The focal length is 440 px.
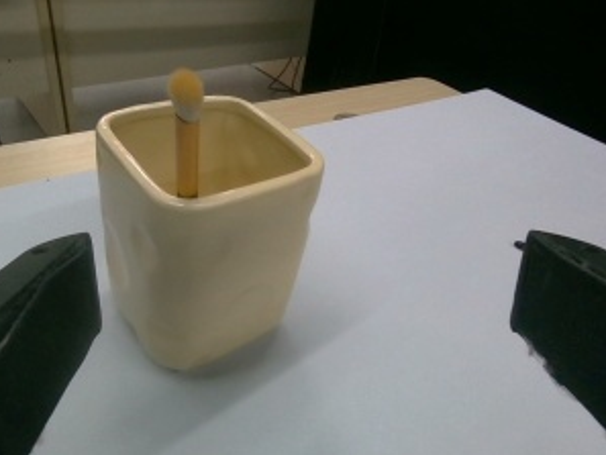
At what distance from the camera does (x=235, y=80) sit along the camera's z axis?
204.7 cm

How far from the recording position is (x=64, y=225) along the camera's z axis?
284 millimetres

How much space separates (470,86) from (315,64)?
0.491 meters

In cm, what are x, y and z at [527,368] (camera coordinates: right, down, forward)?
(13.1, 8.3, 27.5)

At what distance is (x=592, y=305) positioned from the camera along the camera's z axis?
69 mm

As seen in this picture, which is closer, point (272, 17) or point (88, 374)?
point (88, 374)

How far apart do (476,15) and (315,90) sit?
54.8 centimetres

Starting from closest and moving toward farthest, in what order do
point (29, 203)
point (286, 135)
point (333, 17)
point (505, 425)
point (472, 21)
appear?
point (286, 135) < point (505, 425) < point (29, 203) < point (472, 21) < point (333, 17)

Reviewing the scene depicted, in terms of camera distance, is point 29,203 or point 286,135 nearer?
point 286,135

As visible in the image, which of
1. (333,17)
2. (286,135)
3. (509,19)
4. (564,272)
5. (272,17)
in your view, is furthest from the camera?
(272,17)

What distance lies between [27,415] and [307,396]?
7.06 inches

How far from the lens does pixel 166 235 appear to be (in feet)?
0.523

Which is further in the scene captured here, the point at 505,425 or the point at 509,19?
the point at 509,19

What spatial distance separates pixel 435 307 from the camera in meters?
0.299

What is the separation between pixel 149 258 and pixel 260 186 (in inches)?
2.06

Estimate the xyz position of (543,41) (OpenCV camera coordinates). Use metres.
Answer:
(0.551, -0.429, 1.067)

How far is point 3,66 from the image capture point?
3.715ft

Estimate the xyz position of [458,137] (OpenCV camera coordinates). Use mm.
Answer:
(173, -101, 515)

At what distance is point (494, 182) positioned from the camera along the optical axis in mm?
448

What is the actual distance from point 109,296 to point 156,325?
0.233 feet

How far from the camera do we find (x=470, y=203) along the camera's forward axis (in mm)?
410

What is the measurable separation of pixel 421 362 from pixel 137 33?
4.728 feet

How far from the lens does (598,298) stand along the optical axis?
2.68 inches
